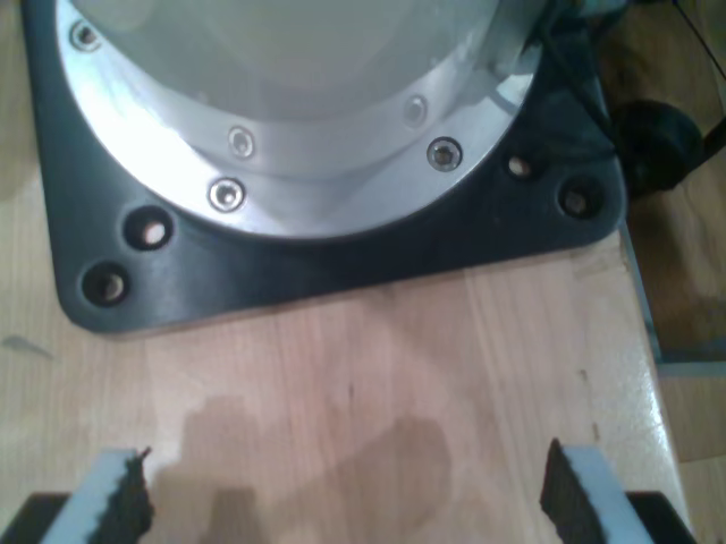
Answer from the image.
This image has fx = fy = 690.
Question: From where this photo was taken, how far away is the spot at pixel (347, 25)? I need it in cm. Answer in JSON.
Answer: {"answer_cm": 11.0}

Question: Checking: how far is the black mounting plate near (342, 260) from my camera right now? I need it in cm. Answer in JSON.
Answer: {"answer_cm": 17.4}

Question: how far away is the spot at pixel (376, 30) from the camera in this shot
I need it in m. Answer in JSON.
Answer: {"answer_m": 0.114}

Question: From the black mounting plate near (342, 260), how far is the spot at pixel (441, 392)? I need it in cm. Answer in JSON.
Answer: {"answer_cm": 4.2}

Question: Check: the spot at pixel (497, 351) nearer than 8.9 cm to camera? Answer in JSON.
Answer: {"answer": false}

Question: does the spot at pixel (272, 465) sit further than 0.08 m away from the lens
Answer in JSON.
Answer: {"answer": true}

